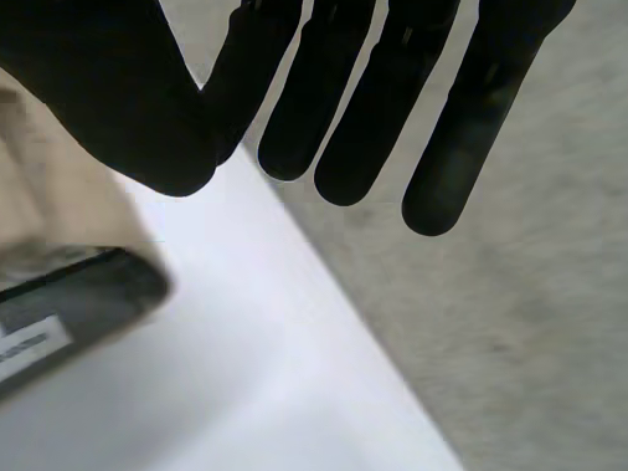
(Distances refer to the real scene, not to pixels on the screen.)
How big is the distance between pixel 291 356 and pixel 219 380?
0.302 feet

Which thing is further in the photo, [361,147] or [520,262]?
[520,262]

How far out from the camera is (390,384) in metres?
0.538

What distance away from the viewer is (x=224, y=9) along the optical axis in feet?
2.033

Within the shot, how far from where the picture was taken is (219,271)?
414 mm

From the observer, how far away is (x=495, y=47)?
114mm

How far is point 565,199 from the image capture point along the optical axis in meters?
0.500

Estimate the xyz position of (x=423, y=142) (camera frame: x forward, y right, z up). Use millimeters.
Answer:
(546, 121, 103)

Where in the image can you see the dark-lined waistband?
(25, 339)

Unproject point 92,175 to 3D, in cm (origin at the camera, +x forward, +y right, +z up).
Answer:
(32.1, -15.1, 4.0)

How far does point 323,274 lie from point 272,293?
12.2 centimetres

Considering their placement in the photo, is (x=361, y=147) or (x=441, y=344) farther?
(x=441, y=344)

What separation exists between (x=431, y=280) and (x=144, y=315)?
34.0 cm

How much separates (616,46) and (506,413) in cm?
38.2

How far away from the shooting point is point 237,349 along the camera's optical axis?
0.373 metres

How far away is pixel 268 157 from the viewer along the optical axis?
0.140 metres

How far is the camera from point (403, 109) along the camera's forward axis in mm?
137
